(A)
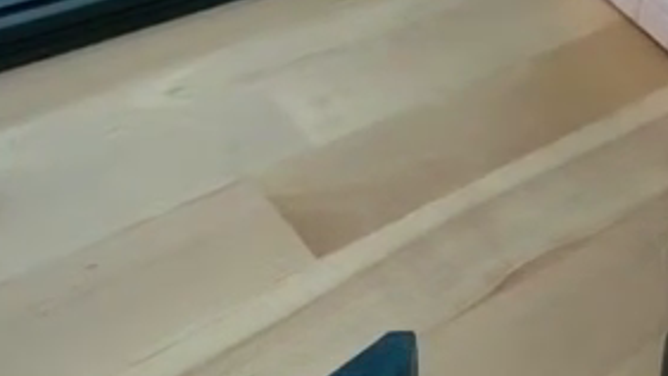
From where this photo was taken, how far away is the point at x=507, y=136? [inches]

13.2

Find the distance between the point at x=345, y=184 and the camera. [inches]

12.3

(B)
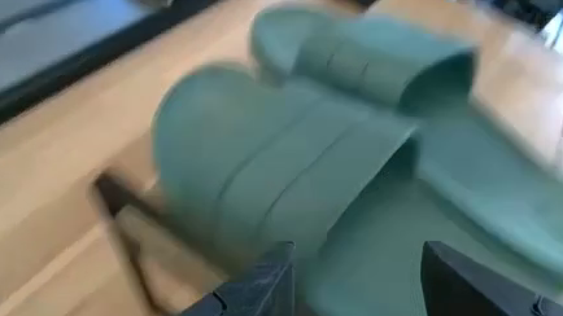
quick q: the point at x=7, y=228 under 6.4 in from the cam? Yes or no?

no

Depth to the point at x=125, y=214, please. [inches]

7.7

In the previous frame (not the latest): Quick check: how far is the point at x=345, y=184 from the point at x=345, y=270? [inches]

1.6

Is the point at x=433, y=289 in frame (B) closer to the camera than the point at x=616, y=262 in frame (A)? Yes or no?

yes

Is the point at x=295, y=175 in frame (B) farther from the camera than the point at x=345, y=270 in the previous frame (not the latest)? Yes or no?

no

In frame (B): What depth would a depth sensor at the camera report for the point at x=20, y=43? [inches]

72.1

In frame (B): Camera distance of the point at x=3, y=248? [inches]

13.6

